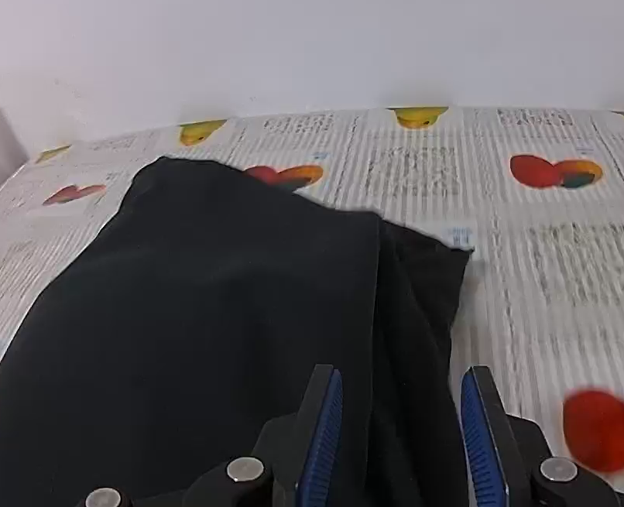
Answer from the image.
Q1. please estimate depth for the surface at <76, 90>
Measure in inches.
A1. 21.5

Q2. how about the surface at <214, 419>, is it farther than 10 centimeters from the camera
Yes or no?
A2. yes

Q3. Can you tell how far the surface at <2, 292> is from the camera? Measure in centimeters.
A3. 40.1

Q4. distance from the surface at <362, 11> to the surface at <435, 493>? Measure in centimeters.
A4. 42.2

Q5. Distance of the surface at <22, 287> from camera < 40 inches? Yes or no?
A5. yes

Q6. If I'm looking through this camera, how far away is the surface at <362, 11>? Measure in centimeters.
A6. 42.7

